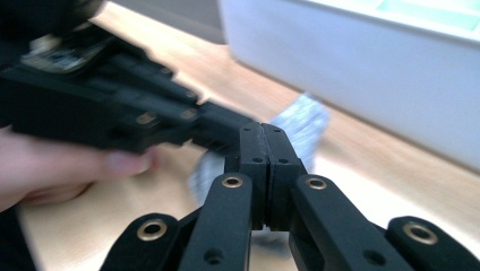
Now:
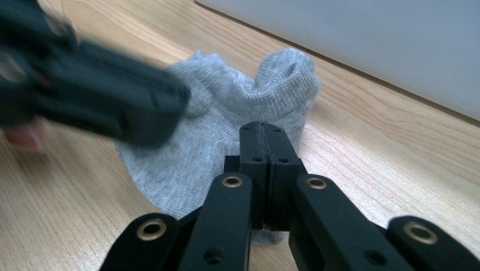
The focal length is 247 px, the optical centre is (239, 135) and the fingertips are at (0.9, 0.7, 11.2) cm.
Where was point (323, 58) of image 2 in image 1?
[342, 111]
